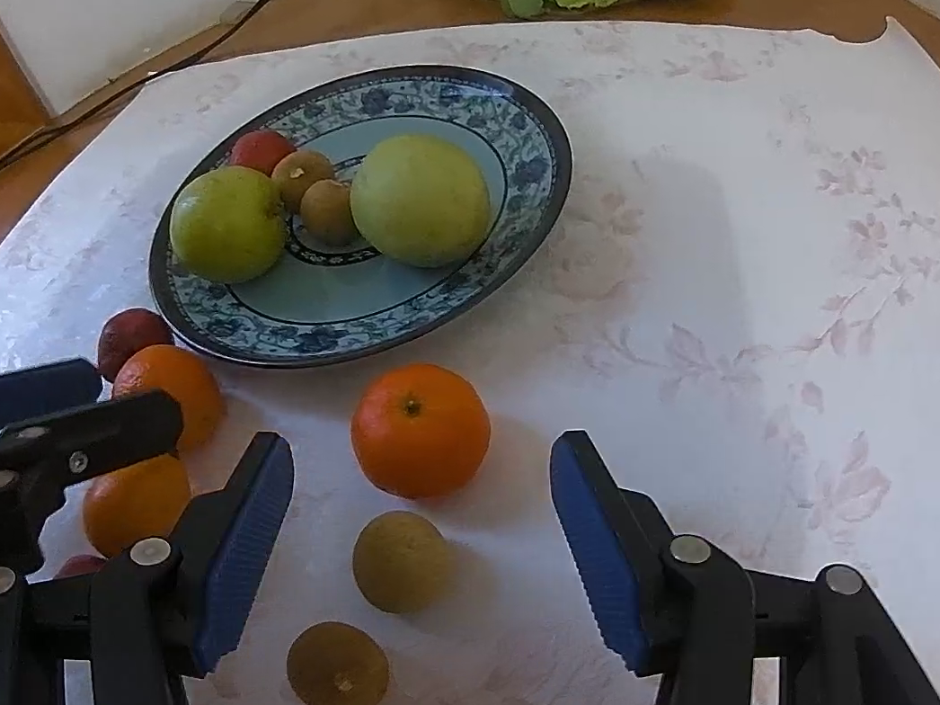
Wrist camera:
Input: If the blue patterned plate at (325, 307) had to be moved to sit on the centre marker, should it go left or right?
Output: right
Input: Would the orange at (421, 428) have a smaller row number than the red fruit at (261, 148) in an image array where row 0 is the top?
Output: no
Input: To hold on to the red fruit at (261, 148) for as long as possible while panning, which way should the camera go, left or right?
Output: left
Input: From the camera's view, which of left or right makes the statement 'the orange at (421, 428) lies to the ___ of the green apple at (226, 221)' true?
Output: right
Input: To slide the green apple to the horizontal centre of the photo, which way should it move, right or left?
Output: right
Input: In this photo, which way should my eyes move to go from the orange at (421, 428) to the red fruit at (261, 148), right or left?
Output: left
